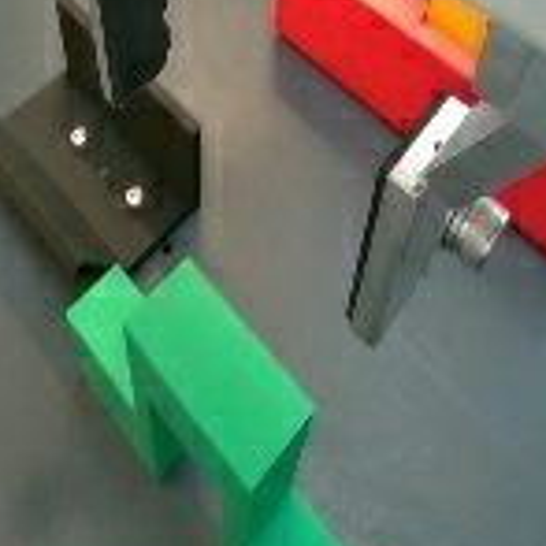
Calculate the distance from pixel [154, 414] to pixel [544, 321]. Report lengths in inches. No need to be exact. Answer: Pixel [544, 321] lies at a distance from pixel [154, 414] of about 9in.
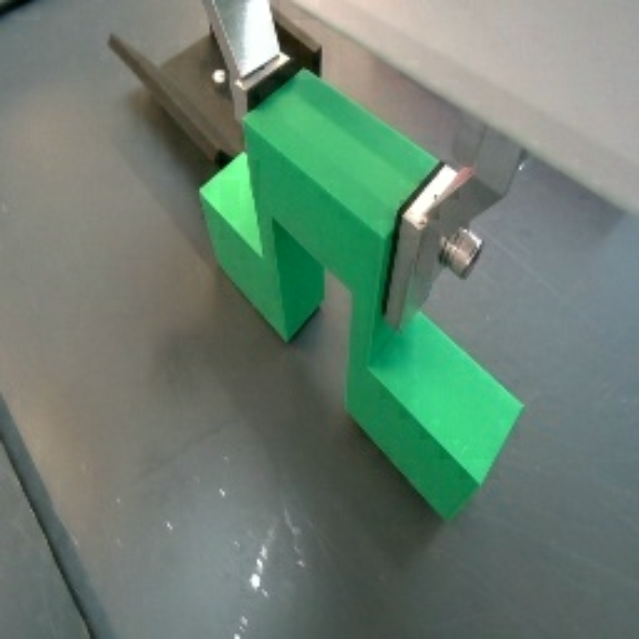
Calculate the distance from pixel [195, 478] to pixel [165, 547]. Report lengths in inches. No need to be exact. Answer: Pixel [165, 547] lies at a distance from pixel [195, 478] of about 1in.
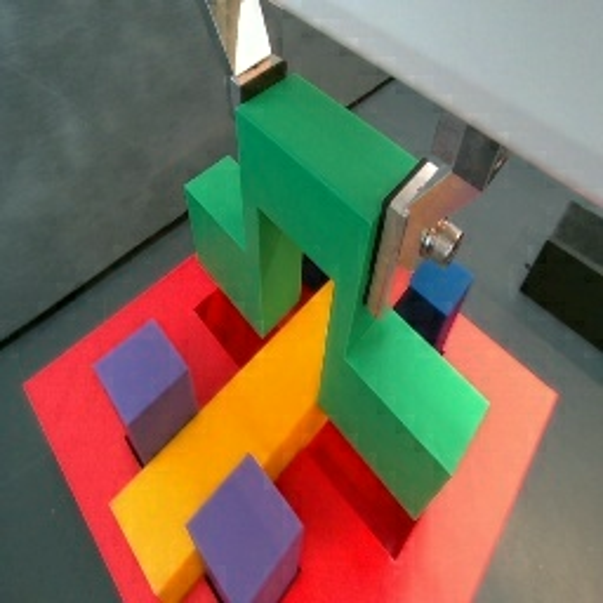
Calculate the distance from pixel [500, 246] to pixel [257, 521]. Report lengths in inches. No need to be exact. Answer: Pixel [257, 521] lies at a distance from pixel [500, 246] of about 14in.
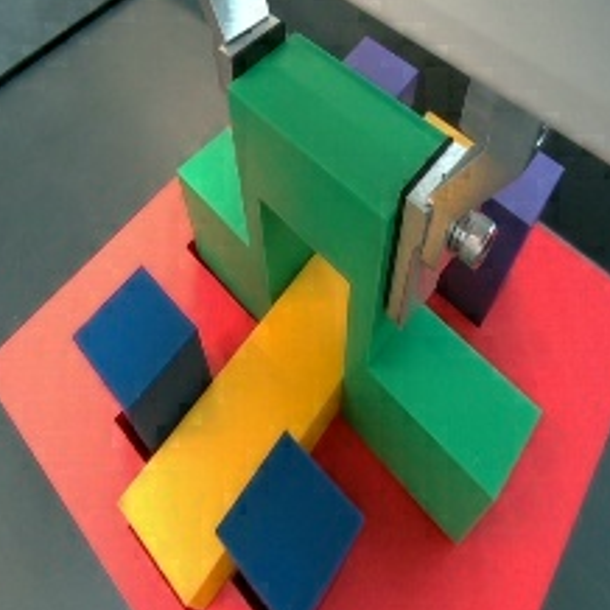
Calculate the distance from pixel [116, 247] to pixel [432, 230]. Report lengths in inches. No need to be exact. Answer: Pixel [432, 230] lies at a distance from pixel [116, 247] of about 7in.
